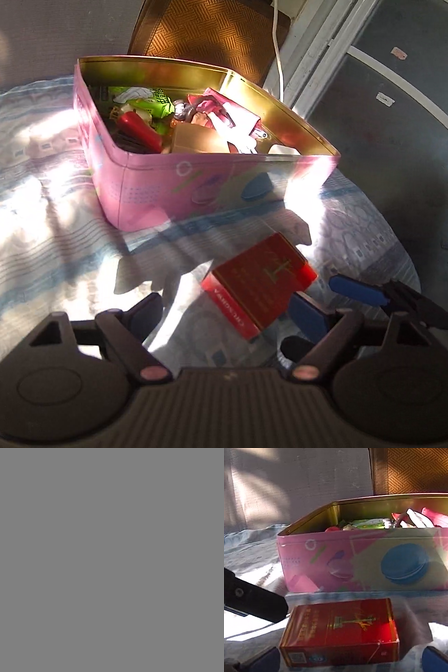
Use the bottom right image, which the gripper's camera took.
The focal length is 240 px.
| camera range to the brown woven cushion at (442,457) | 44 centimetres. |
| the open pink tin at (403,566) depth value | 24 centimetres. |
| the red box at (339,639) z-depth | 17 centimetres. |
